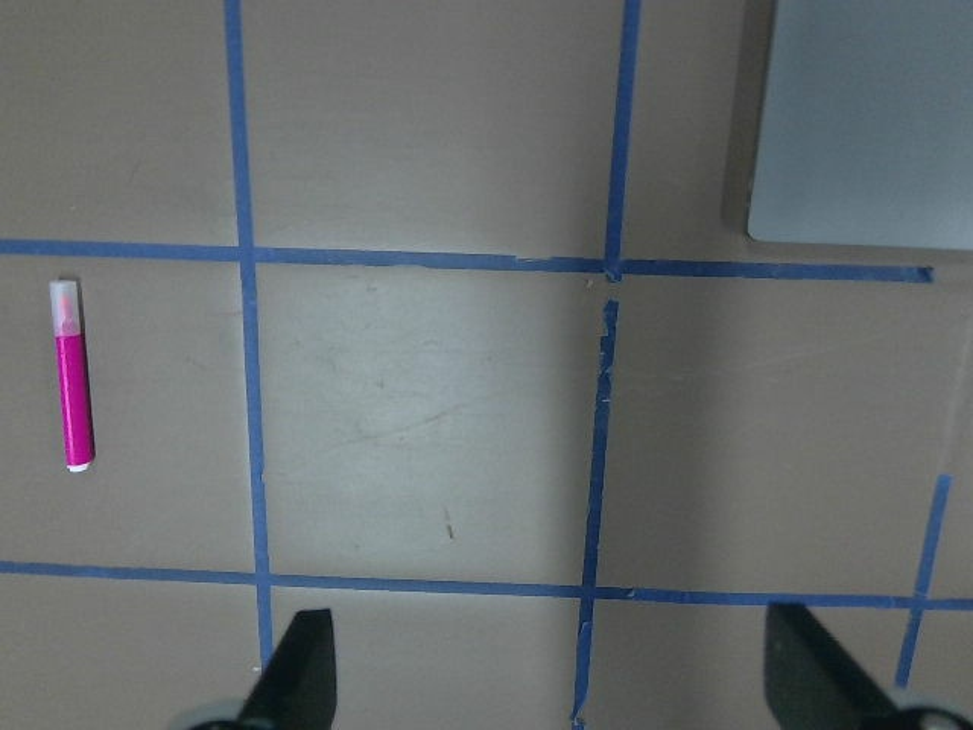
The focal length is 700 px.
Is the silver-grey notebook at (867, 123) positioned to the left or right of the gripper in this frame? right
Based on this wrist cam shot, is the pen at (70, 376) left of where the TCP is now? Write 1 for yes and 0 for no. 1
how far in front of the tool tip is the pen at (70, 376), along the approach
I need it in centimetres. 31.4 centimetres
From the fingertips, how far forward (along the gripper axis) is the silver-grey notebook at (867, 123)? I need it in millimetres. 278 millimetres
